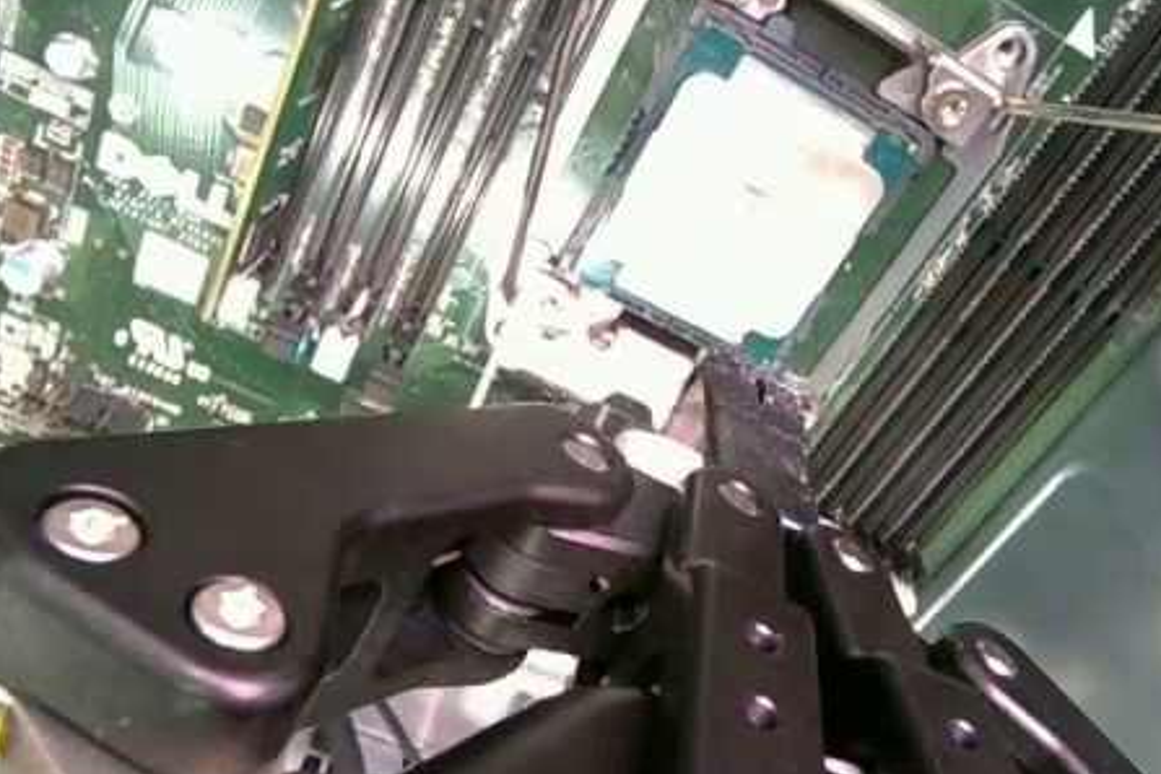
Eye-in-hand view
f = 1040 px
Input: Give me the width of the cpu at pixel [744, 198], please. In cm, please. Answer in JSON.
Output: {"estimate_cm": 4.2}
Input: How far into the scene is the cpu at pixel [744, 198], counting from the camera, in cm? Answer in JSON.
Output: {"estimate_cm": 19.1}
